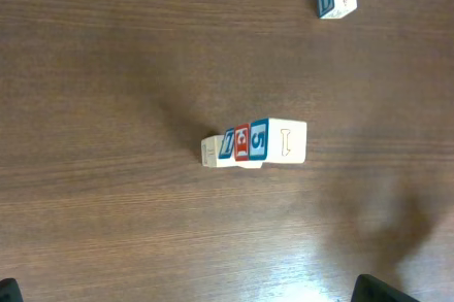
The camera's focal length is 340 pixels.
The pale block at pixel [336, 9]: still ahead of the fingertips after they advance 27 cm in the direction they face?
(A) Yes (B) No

A

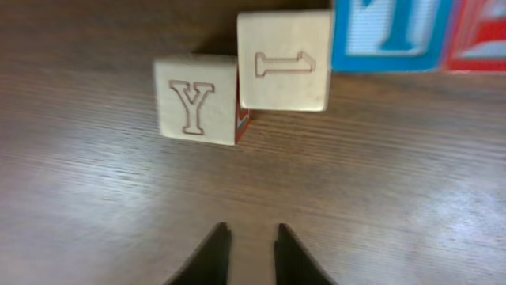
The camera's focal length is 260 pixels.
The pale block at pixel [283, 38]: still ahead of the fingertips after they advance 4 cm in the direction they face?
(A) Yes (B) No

B

